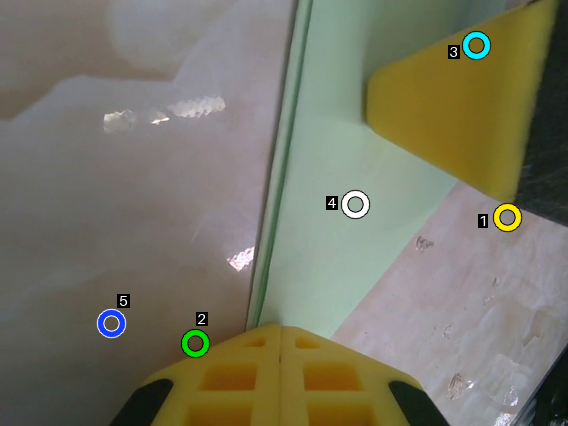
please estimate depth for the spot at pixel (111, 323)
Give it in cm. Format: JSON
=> {"result_cm": 6.8}
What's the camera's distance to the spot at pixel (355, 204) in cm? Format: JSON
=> {"result_cm": 10.3}
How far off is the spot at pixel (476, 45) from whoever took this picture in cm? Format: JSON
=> {"result_cm": 6.0}
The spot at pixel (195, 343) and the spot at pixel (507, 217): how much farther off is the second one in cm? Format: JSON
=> {"result_cm": 9.1}
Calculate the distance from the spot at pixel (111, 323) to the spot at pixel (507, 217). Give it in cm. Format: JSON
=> {"result_cm": 18.1}
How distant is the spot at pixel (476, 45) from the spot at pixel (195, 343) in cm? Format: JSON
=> {"result_cm": 8.3}
